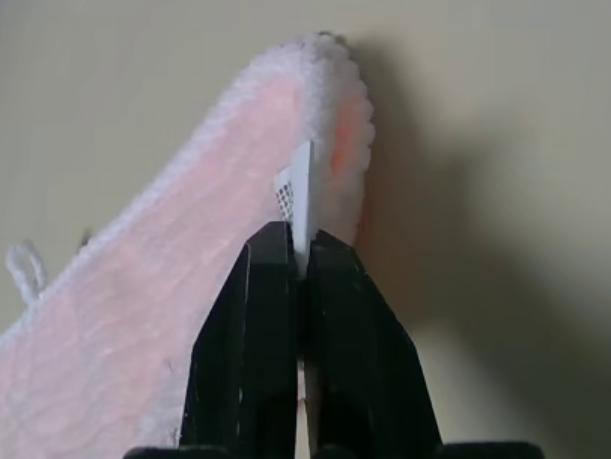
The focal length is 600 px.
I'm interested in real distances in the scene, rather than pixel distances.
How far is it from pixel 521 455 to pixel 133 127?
0.841 ft

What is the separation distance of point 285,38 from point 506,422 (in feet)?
0.450

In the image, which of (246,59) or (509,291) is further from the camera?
(246,59)

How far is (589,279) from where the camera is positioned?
4.12 inches

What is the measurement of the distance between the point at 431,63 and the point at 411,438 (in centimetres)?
9.4

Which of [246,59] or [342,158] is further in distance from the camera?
[246,59]

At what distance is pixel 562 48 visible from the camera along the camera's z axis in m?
0.116

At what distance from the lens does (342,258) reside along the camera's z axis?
110mm

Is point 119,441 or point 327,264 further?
point 119,441

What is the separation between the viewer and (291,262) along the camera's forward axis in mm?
111

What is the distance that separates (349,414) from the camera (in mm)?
83

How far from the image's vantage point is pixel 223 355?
3.66 inches

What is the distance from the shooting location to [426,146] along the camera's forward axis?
13.8 centimetres

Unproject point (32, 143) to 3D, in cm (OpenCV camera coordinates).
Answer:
(-22.8, -7.1, 46.8)

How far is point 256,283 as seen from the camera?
0.332 feet

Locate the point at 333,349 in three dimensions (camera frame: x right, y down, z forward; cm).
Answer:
(0.4, 1.8, 8.9)

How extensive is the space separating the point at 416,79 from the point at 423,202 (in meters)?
0.032

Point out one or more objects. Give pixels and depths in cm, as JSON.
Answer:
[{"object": "cloth", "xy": [151, 349], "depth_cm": 22.0}, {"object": "small white tag", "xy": [288, 190], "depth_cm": 12.3}]
